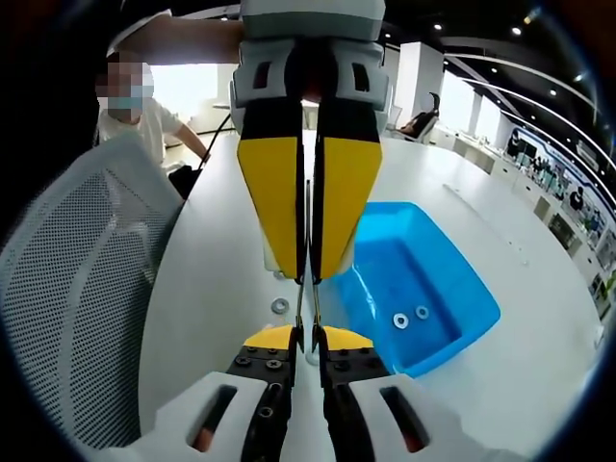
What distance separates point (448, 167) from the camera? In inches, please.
22.8 in.
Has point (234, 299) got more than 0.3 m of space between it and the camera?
No.
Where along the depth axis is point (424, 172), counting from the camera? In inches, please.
19.0 in.
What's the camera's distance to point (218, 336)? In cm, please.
14.0 cm.
